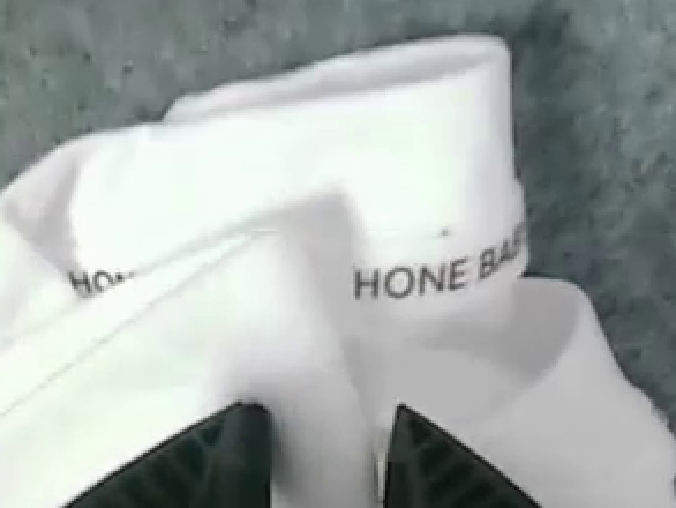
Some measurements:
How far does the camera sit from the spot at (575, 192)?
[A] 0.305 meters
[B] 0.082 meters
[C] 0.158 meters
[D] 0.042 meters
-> C
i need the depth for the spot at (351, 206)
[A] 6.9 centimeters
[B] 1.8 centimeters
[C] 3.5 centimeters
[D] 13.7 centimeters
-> D
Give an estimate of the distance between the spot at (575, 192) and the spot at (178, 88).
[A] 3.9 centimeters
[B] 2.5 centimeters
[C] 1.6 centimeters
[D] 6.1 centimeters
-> D
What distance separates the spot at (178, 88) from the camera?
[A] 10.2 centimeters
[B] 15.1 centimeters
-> B
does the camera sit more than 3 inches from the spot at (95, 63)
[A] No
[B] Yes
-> B
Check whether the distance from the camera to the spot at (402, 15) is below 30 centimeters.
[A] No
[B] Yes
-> B
